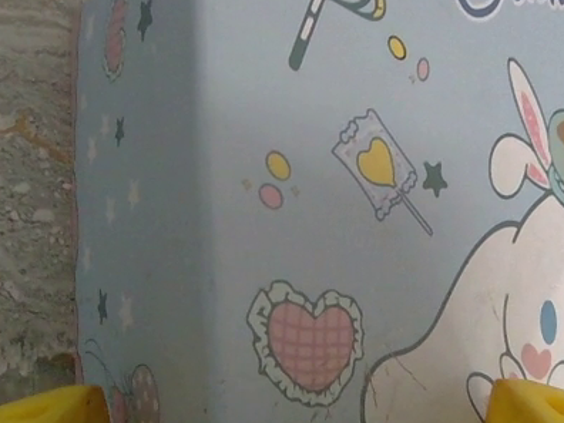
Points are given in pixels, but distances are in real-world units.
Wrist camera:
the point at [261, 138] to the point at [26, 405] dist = 5.2 centimeters
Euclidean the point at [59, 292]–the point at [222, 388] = 6.9 centimeters
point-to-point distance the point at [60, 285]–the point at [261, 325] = 7.0 centimeters
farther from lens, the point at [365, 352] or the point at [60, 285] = The point at [60, 285]
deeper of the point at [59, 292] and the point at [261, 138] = The point at [59, 292]
